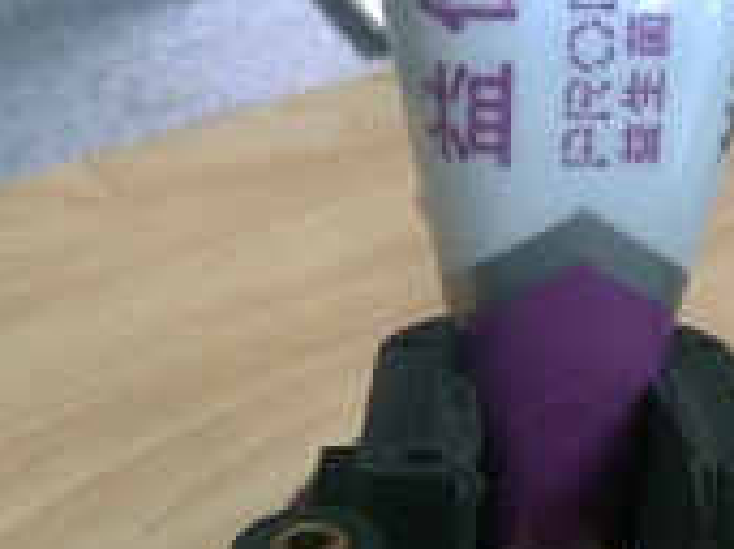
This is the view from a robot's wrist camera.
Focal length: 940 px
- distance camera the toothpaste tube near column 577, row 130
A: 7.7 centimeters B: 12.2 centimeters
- A
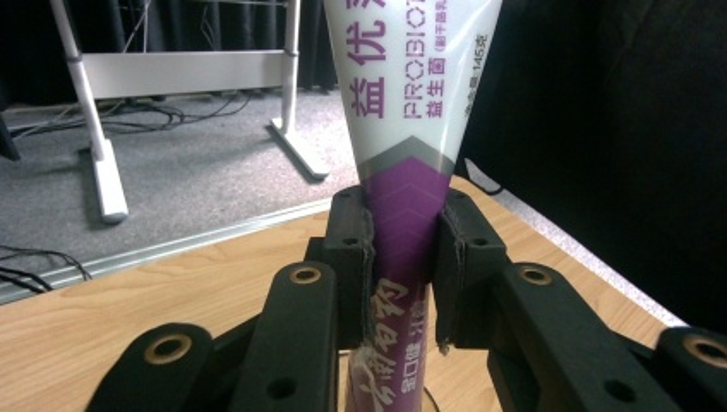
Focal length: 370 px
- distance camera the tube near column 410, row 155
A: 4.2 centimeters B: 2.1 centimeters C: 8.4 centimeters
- C
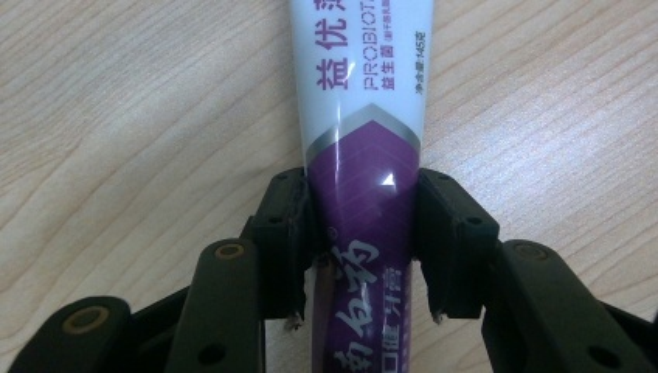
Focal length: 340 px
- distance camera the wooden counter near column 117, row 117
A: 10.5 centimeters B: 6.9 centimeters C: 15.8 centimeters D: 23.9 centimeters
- A
